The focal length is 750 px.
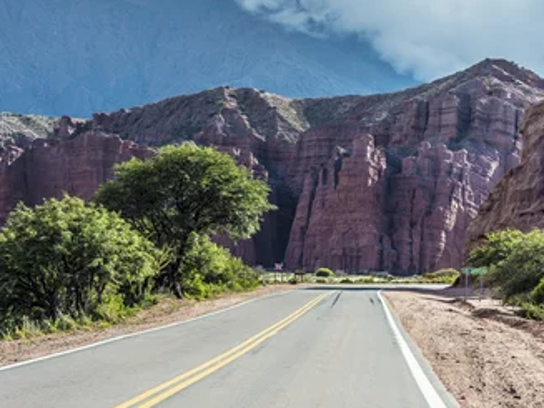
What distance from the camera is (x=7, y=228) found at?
881 inches

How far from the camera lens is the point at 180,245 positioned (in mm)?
37791

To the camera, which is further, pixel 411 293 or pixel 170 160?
pixel 411 293

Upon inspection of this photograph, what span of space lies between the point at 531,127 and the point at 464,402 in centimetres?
6051

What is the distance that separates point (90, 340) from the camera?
663 inches

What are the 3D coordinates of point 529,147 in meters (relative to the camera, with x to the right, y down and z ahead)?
(22.71, -4.98, 64.64)

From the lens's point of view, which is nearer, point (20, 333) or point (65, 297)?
point (20, 333)

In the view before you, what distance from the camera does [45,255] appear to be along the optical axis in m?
21.5

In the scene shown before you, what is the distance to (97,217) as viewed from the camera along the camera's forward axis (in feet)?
76.5

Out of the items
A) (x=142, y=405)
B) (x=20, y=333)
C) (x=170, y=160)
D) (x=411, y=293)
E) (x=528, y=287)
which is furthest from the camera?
(x=411, y=293)

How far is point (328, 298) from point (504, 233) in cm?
1614

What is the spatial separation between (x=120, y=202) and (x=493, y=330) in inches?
879

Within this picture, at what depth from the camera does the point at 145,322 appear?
23.2m

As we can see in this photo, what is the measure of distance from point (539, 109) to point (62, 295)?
53.2 m

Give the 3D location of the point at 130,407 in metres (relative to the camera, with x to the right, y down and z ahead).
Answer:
(-1.56, 2.25, 8.56)

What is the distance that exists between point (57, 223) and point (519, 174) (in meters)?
50.5

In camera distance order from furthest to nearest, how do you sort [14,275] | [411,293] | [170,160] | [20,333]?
[411,293] > [170,160] > [14,275] > [20,333]

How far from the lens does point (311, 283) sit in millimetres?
71297

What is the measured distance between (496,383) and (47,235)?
48.2 ft

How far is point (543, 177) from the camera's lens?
60498 millimetres

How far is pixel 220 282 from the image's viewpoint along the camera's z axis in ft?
153

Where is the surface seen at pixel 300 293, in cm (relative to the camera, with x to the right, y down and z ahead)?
(170, 531, 4467)

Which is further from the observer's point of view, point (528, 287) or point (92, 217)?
point (528, 287)
